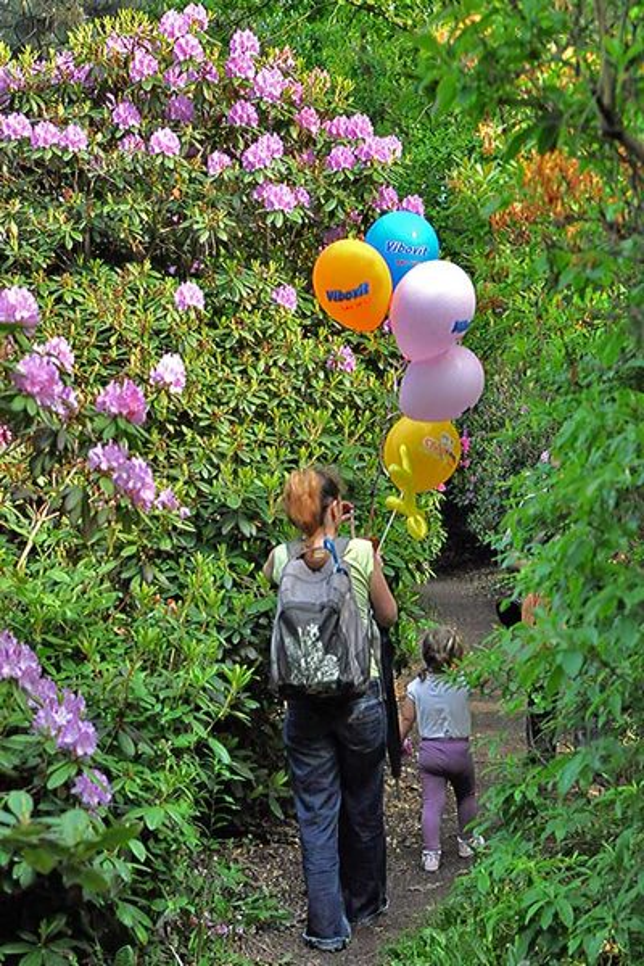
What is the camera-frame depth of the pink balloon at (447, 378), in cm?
1160.9
